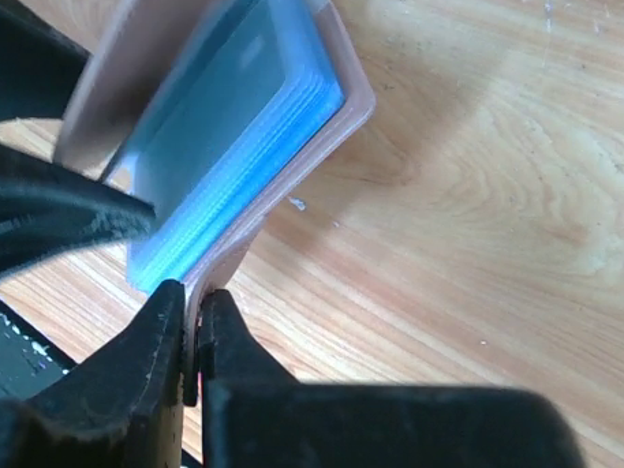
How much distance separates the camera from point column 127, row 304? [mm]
roughly 260 millimeters
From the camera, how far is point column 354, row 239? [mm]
roughly 207 millimeters
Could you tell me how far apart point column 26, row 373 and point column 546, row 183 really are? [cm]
roughly 27.4 centimeters
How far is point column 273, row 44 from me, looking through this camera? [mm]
roughly 152 millimeters
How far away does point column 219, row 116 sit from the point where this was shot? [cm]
roughly 16.2 centimeters
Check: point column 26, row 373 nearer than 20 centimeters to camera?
no
